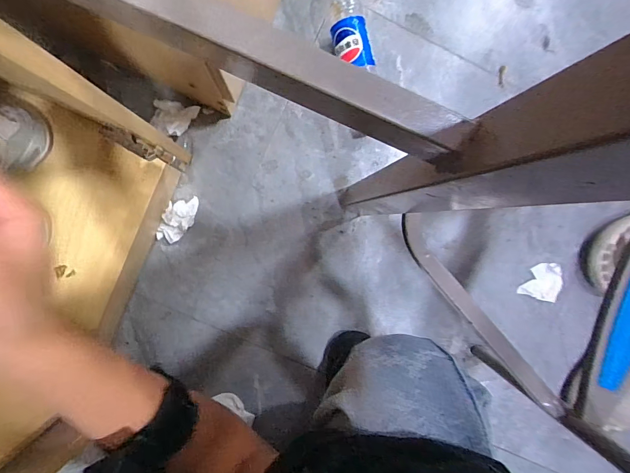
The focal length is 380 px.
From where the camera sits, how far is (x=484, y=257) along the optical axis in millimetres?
676

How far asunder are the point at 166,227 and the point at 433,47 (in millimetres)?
545

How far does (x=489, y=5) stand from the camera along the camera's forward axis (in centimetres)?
64.2

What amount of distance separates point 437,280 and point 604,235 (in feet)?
1.51

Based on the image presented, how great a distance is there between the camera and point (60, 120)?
49.9 cm

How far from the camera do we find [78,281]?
1.698 feet

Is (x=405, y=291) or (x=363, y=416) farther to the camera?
(x=405, y=291)

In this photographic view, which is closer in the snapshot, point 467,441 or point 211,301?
point 467,441

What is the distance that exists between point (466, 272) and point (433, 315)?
0.325 ft

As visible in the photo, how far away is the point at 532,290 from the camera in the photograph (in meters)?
0.66

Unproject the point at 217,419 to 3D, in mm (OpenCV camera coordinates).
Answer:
(-84, 159, 326)

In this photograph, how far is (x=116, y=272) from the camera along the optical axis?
1.721ft

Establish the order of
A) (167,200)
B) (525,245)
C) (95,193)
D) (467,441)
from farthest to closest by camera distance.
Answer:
(525,245), (167,200), (95,193), (467,441)

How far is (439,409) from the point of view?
25.8cm

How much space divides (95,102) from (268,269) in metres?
0.38

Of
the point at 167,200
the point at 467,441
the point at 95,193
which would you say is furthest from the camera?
the point at 167,200

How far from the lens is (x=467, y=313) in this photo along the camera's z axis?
1.382 feet

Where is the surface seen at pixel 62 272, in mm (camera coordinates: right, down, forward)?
(-346, 49, 516)

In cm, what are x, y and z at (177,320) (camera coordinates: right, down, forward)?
(-22.9, 13.9, 62.9)

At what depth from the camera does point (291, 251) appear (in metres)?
0.64

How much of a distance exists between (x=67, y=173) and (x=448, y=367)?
0.52 m

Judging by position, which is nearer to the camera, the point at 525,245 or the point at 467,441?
the point at 467,441

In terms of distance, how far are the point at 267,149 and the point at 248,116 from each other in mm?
63
